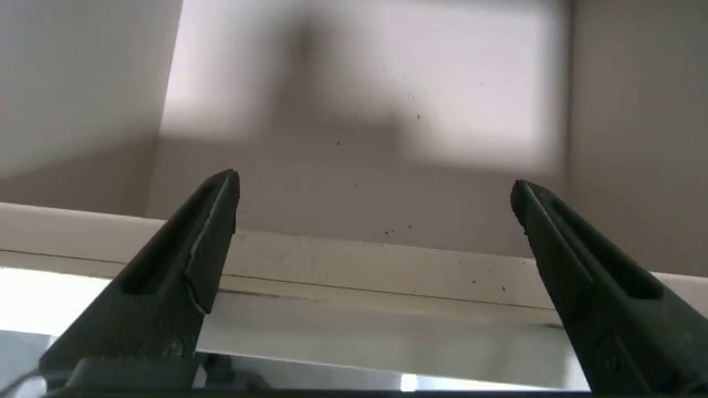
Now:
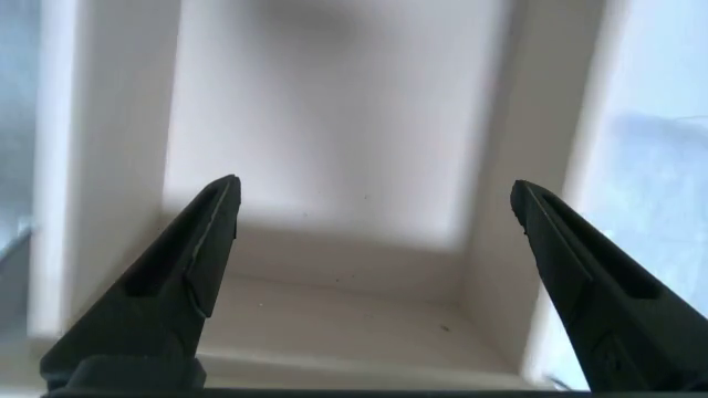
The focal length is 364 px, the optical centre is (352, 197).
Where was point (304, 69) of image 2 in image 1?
[298, 200]
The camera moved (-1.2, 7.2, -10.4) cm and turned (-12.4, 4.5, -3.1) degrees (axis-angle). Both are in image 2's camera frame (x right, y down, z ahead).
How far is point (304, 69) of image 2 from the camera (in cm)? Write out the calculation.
Match in image 1: (298, 200)
Lens distortion: small
Corrected for the turn = (298, 200) rotated by (12.4, -4.5, 3.1) degrees = (269, 116)
Shift in y = 116 - 69 = 47 px
Pixels from centre = 116 - 197 = -81 px
Depth = (focal length * move down - pixels from centre * move ahead) / shift = (364 * 7.2 - (-81) * (-10.4)) / 47 = (2620.8 - 842.4) / 47 = 1778.4 / 47 = 37.8 cm
